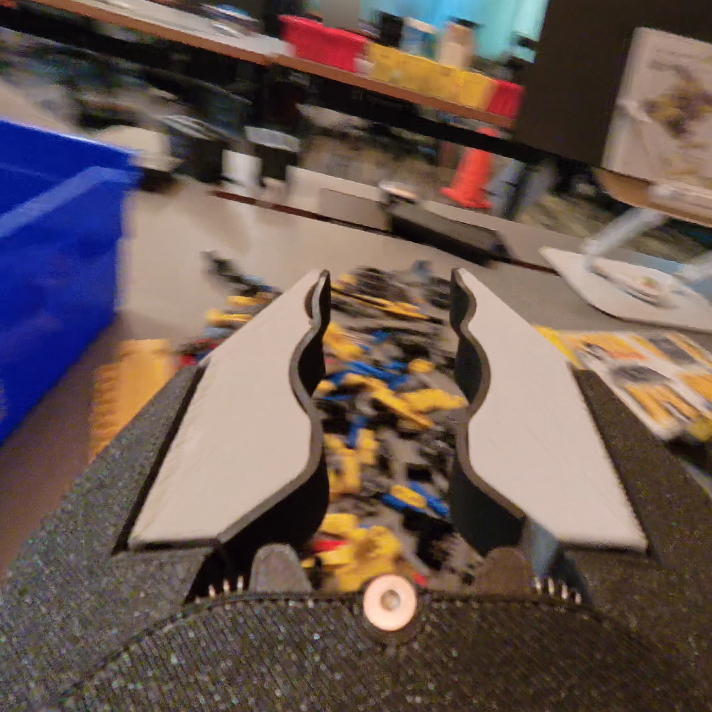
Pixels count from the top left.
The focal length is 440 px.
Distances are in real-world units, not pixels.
<question>How distant is the spot at (11,191) from the spot at (305,55)? Use a full sentence.</question>
<answer>The distance from the spot at (305,55) to the spot at (11,191) is 1.535 m.</answer>
<question>The spot at (350,188) or the spot at (305,55), farther from camera? Use a full sentence.</question>
<answer>Comparing how far the spot at (350,188) and the spot at (305,55) are from the camera, the farther is the spot at (305,55).</answer>
<question>depth of the spot at (112,310)
Use a full sentence.</question>
<answer>The photo places the spot at (112,310) at a depth of 0.294 m.</answer>
<question>What depth would a depth sensor at the camera report for the spot at (334,446)? Use a full sentence.</question>
<answer>The range from the camera to the spot at (334,446) is 0.242 m.</answer>
